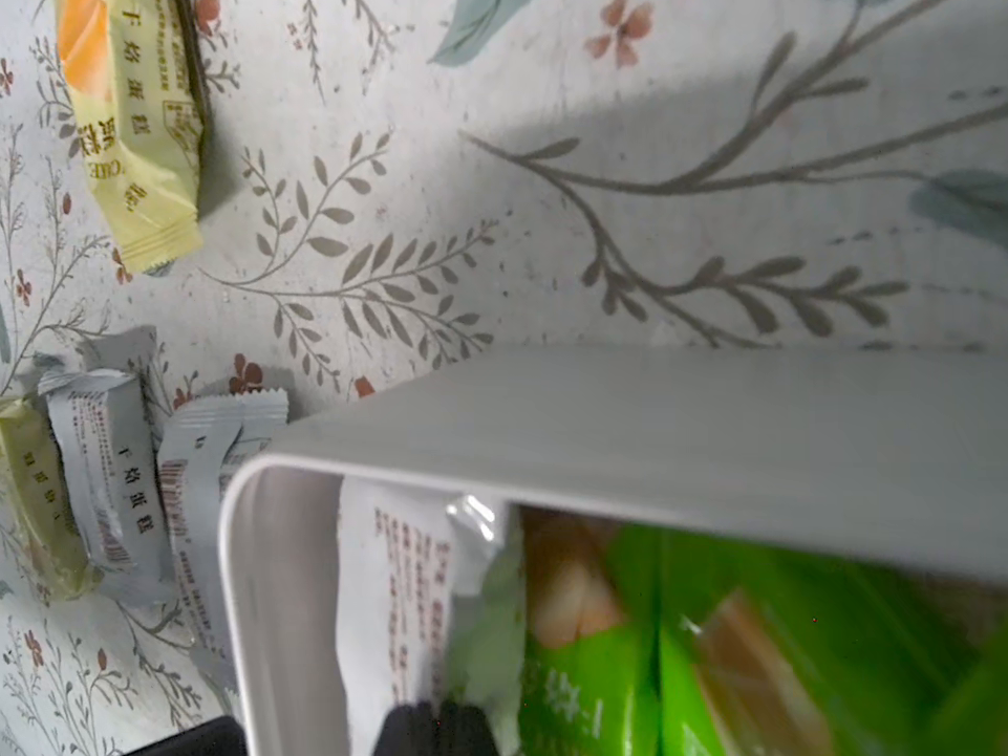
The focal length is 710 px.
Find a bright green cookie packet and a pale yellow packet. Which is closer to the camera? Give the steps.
Bright green cookie packet: pixel (834, 709), depth ~ 6.8 cm
Pale yellow packet: pixel (121, 31), depth ~ 17.3 cm
Depths: 6.8 < 17.3
Closer to the camera: bright green cookie packet
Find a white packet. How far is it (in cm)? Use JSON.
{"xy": [428, 591], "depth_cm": 9.4}
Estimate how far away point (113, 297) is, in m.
0.243
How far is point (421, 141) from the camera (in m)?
0.148
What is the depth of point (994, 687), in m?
0.061
